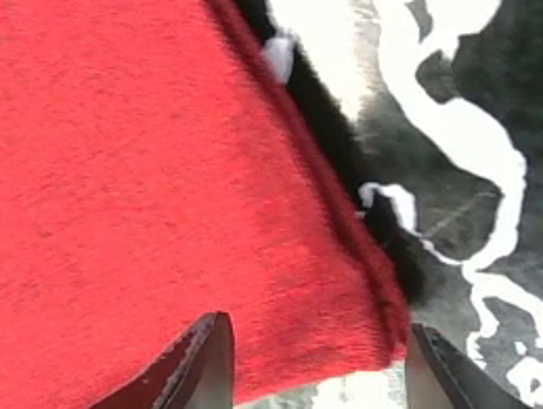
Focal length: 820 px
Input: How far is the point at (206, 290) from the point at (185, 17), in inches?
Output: 2.6
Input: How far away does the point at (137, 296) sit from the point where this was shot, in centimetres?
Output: 20.1
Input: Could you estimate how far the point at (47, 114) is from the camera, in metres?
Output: 0.187
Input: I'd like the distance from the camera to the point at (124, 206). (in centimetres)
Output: 19.0
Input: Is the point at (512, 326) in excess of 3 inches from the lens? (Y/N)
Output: Y
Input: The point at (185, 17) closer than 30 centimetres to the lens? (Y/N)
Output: Y
